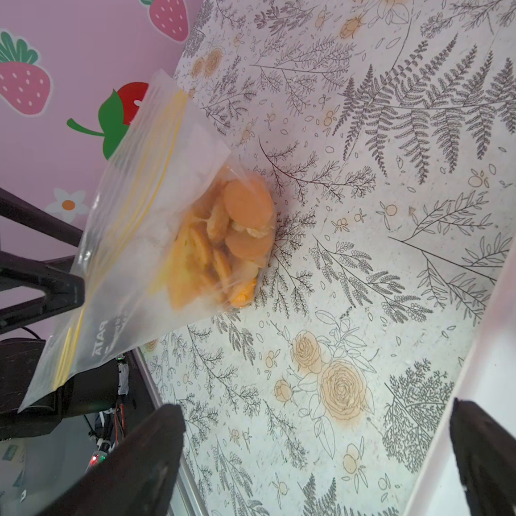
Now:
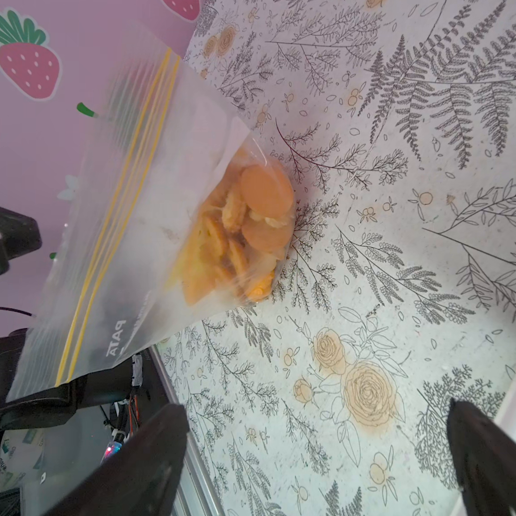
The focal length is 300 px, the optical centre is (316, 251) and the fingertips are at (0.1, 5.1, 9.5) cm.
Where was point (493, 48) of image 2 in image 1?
[446, 79]
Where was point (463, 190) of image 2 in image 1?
[422, 203]
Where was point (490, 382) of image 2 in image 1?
[446, 373]
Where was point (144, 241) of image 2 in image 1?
[134, 250]
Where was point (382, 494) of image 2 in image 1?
[354, 482]
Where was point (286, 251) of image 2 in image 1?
[268, 260]
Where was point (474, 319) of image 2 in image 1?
[432, 318]
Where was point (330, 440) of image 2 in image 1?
[307, 435]
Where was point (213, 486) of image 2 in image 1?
[197, 489]
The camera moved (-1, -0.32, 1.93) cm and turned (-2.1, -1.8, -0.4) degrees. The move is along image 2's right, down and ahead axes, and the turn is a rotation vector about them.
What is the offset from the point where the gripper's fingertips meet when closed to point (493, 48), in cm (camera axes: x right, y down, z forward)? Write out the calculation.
In image 1: (446, 79)
Lens distortion: small
Corrected for the turn = (446, 79) rotated by (2.1, 1.8, 0.4) degrees = (462, 62)
Shift in x = 462 − 493 = -31 px
Pixels from centre = 462 − 316 = 146 px
Depth = (focal length × move right − pixels from centre × move ahead) / shift = (300 × (-1) − 146 × 1.93) / (-31) = (-300 − 281.78) / (-31) = -581.78 / (-31) = 18.8 cm
Right of the camera ≈ 11.2 cm
Down from the camera ≈ -11.9 cm
From the fingertips = (right, down, depth) − fingertips = (11.2, -11.9, 18.8) − (0.1, 5.1, 9.5) = (11.1, -17.0, 9.3) cm
If I closed now, would that point be between the fingertips? no
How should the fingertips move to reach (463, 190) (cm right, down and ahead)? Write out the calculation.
In image 1: (422, 203)
Lens distortion: small
Corrected for the turn = (422, 203) rotated by (2.1, 1.8, 0.4) degrees = (434, 192)
Shift in x = 434 − 463 = -29 px
Pixels from centre = 434 − 316 = 118 px
Depth = (focal length × move right − pixels from centre × move ahead) / shift = (300 × (-1) − 118 × 1.93) / (-29) = (-300 − 227.74) / (-29) = -527.74 / (-29) = 18.2 cm
Right of the camera ≈ 8.9 cm
Down from the camera ≈ -3.5 cm
From the fingertips = (right, down, depth) − fingertips = (8.9, -3.5, 18.2) − (0.1, 5.1, 9.5) = (8.8, -8.6, 8.7) cm
If I closed now, would that point be between the fingertips? no
